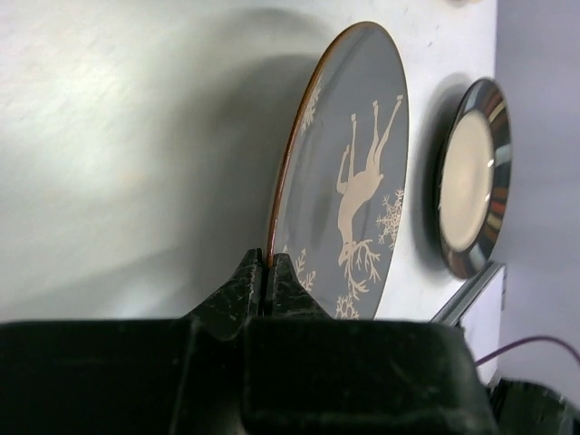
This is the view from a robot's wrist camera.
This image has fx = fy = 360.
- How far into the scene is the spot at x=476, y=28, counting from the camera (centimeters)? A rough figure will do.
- 40 cm
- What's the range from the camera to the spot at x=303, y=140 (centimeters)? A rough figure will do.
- 15 cm
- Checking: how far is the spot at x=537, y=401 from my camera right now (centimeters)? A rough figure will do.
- 34 cm
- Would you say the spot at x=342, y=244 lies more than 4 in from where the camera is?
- yep
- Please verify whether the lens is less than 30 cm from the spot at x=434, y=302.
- nope
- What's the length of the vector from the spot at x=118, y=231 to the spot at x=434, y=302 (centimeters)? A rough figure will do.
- 37 cm
